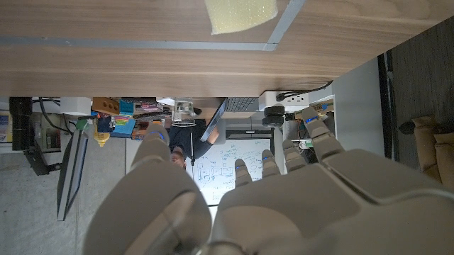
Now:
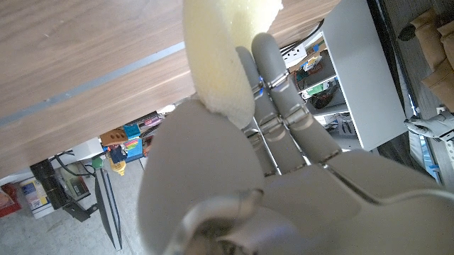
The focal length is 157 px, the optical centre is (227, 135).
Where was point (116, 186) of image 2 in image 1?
[91, 155]
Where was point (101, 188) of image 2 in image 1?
[71, 150]
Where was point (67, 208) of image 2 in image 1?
[28, 155]
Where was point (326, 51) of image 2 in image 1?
[333, 114]
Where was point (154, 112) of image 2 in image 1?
[154, 98]
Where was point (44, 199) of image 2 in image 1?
[11, 137]
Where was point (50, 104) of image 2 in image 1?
[46, 43]
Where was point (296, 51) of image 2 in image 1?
[301, 98]
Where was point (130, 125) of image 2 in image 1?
[126, 101]
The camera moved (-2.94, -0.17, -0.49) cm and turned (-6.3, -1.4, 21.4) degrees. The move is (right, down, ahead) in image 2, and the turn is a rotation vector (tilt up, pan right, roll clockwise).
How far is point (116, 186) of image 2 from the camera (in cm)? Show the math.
Same point in image 1: (91, 155)
Lens distortion: small
With the camera's turn undone = (91, 155) rotated by (6.3, 1.4, -21.4) degrees = (113, 183)
Shift in x = 113 − 116 = -3 px, too small to triangulate
Depth ≈ 159.2 cm
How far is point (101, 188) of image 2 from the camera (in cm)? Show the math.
Same point in image 1: (71, 150)
Lens distortion: small
With the camera's turn undone = (71, 150) rotated by (6.3, 1.4, -21.4) degrees = (94, 186)
Shift in x = 94 − 101 = -7 px, too small to triangulate
Depth ≈ 75.1 cm
